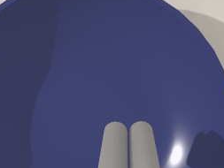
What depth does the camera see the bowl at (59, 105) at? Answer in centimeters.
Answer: 18.7 cm
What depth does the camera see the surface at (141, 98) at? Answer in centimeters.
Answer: 18.2 cm
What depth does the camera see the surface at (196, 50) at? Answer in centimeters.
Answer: 15.6 cm
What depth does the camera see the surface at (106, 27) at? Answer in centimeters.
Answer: 17.8 cm
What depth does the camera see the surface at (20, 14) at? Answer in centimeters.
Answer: 16.8 cm
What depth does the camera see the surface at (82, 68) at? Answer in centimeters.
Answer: 18.7 cm
